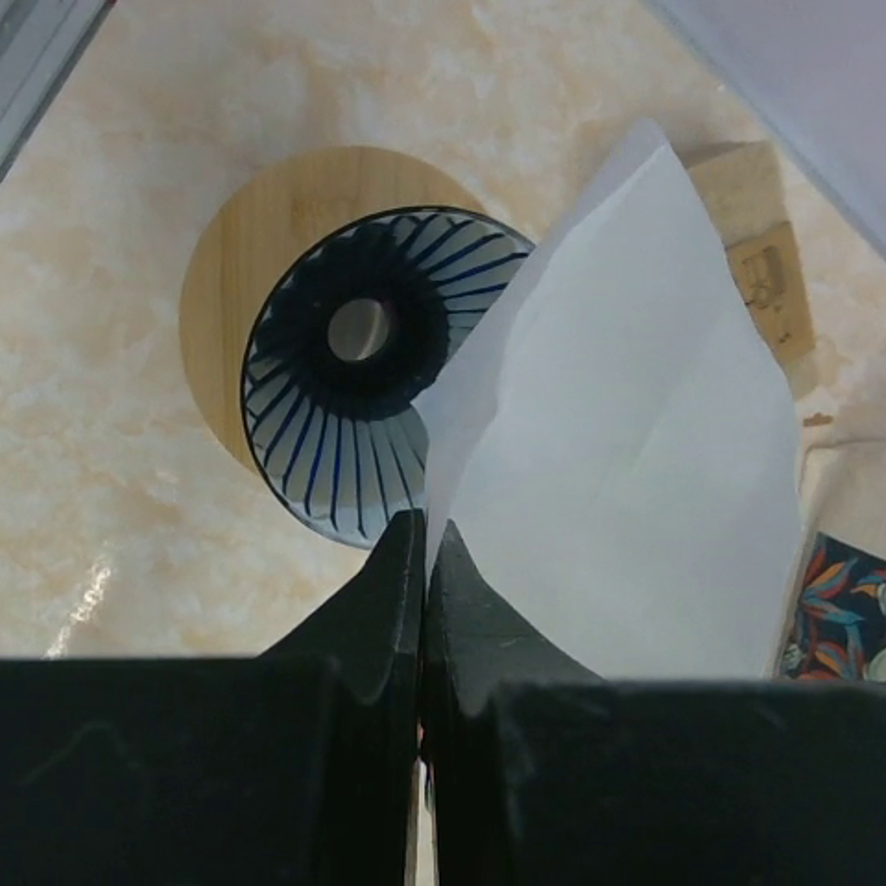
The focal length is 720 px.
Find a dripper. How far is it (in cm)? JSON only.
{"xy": [355, 379], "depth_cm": 24.8}
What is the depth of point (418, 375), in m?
0.245
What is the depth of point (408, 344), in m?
0.249
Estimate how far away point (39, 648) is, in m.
0.370
